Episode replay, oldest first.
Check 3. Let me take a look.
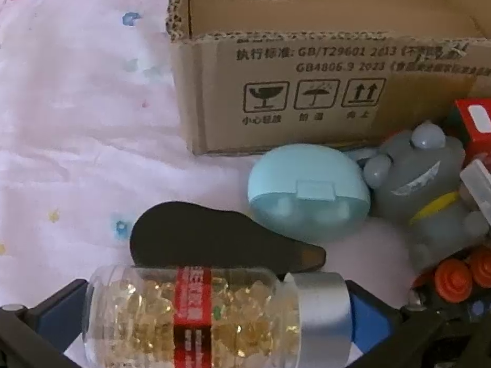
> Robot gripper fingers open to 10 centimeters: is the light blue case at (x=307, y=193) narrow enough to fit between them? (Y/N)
Y
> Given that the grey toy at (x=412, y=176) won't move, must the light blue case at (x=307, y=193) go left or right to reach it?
right
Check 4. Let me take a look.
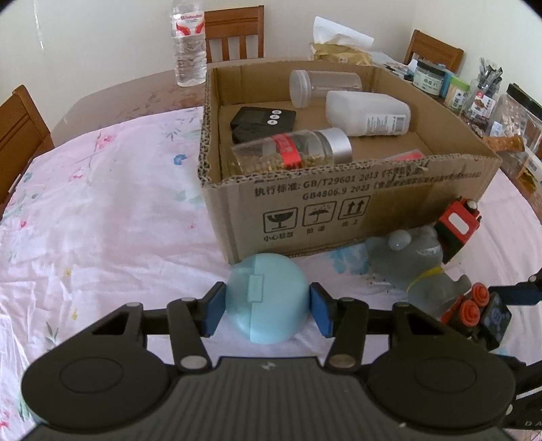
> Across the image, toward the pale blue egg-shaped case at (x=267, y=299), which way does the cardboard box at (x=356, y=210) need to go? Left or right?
left
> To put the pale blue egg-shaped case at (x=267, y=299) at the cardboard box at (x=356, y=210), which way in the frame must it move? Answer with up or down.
up
